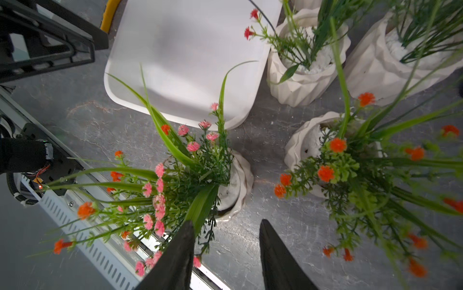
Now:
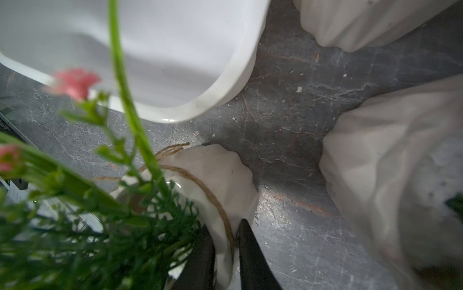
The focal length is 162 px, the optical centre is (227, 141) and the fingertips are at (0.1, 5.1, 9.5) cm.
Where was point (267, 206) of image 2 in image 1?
[258, 187]
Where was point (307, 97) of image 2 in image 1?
[276, 127]
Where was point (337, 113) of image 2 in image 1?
[291, 134]
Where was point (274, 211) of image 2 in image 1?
[262, 190]
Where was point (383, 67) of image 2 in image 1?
[308, 114]
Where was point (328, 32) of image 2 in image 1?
[282, 97]
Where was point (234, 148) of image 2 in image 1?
[238, 154]
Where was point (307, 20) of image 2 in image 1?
[273, 92]
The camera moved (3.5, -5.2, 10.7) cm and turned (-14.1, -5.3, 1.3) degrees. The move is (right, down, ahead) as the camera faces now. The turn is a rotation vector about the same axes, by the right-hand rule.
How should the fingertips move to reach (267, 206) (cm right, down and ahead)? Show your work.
Match in image 1: (258, 187)
Lens distortion: small
With the camera's turn undone = (258, 187) rotated by (14.1, 5.3, -1.3) degrees = (273, 146)
Shift in y = 146 - 206 = -60 px
Pixels from centre = 146 - 141 = 5 px
Depth = (focal length * move down - pixels from centre * move ahead) / shift = (162 * (-5.2) - 5 * 10.7) / (-60) = (-842.4 - 53.5) / (-60) = -895.9 / (-60) = 14.9 cm
Right of the camera ~ 3.7 cm
Down from the camera ~ 5.6 cm
From the fingertips = (right, down, depth) - fingertips = (3.7, 5.6, 14.9) - (0.1, 5.1, 9.5) = (3.6, 0.5, 5.4) cm
If I closed now, would that point be between the fingertips? no
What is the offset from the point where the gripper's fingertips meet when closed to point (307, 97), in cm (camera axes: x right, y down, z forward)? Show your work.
Match in image 1: (276, 127)
Lens distortion: small, but non-square pixels can throw off triangulation
Estimated depth ~ 13.0 cm
Right of the camera ~ 6.4 cm
Down from the camera ~ -3.2 cm
From the fingertips = (right, down, depth) - fingertips = (6.4, -3.2, 13.0) - (0.1, 5.1, 9.5) = (6.3, -8.3, 3.5) cm
If I closed now, would that point be between the fingertips? no
